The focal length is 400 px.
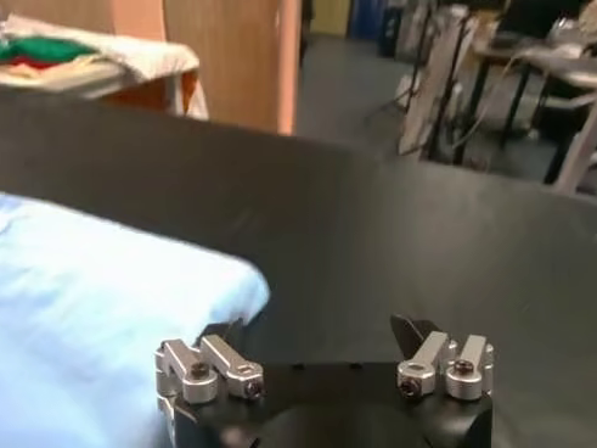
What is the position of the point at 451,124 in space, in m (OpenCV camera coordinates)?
(0.849, -0.547, 2.217)

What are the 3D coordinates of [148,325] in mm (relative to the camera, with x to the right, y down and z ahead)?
(-99, 67, 263)

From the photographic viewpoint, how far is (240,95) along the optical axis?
6.469ft

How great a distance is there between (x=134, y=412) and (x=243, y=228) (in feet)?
0.662

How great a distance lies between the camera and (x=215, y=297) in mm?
280

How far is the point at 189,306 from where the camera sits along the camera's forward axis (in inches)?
10.83

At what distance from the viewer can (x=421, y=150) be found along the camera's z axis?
2.470m

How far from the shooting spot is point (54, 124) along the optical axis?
0.596m

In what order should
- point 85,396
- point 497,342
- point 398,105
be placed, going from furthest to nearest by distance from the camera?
point 398,105, point 497,342, point 85,396

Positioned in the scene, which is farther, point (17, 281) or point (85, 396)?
point (17, 281)

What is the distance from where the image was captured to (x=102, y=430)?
211 millimetres

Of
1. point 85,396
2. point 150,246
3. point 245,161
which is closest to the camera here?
point 85,396

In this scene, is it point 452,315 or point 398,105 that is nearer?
point 452,315

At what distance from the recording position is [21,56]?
2.643ft

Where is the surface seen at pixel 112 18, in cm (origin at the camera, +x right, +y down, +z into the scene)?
(-96.0, -105.6, 206.7)

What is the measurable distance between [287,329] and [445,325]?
117mm

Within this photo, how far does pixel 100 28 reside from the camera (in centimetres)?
206.2

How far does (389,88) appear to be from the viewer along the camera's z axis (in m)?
3.777

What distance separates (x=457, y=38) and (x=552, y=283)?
2.035 m

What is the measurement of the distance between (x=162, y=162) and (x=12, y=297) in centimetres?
25.7

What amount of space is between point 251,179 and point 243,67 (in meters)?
1.605

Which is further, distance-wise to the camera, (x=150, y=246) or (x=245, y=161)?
(x=245, y=161)

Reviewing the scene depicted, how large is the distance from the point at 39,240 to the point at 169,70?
2.969ft
